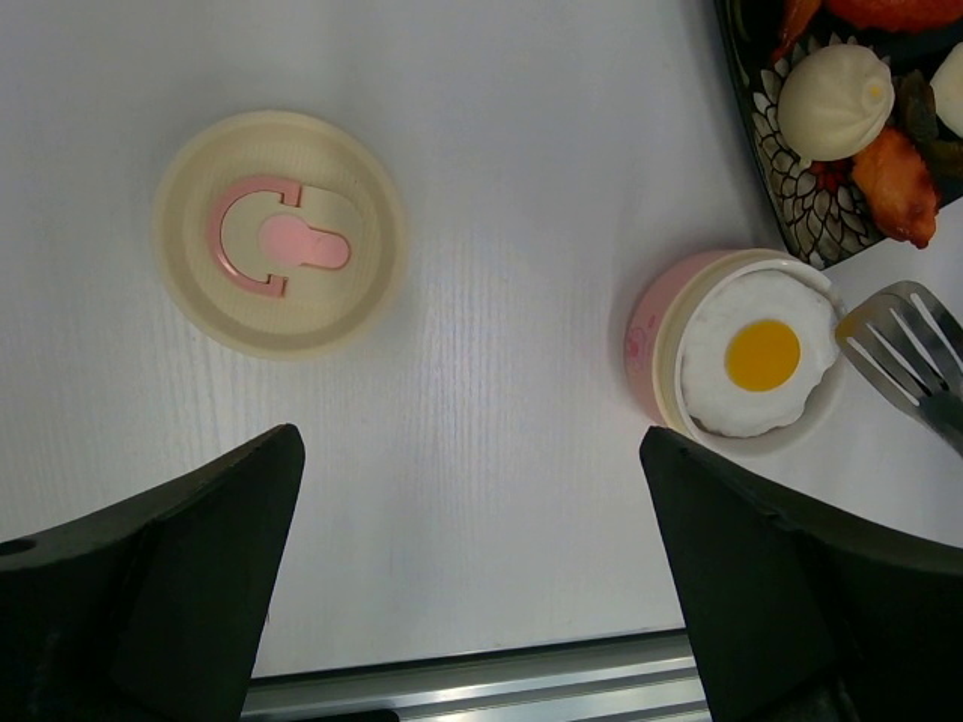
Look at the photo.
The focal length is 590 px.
(1) Of two statements, 'the lid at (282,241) is left of the centre' and 'the lid is right of the centre', which is false, the second or the first?
Solution: the second
(2) Would a gripper moving from the lid to the egg at (757,345) need to go rightward in the frame?
Solution: yes
(3) To get the egg at (757,345) out of the picture by the shortest sideways route, do I slide it left or right?
Solution: right
